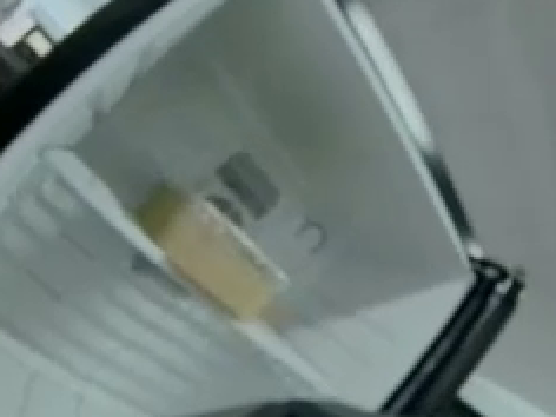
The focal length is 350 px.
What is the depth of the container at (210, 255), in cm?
24.6
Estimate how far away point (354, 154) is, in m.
0.323
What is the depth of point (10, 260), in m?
0.318
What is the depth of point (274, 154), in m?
0.431
